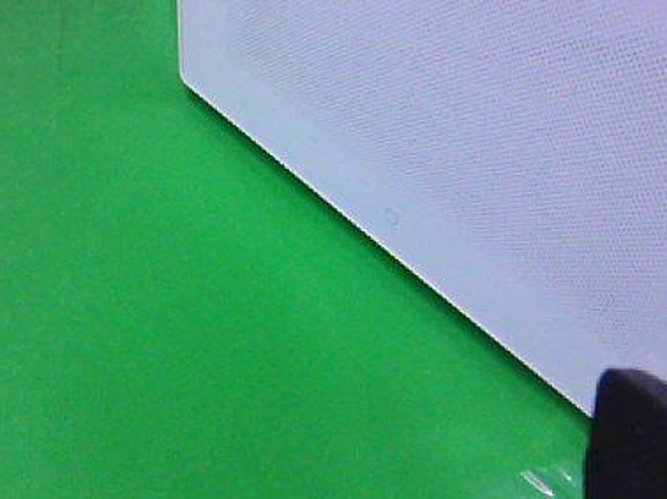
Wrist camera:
Measured from the camera, the surface at 369,14 is 389 mm away.
Measured from the camera, the surface at 422,170 is 419 mm away.
The distance between the lens and the surface at 574,281 is 383 mm.
The camera sees the surface at 583,293 at a depth of 384 mm.
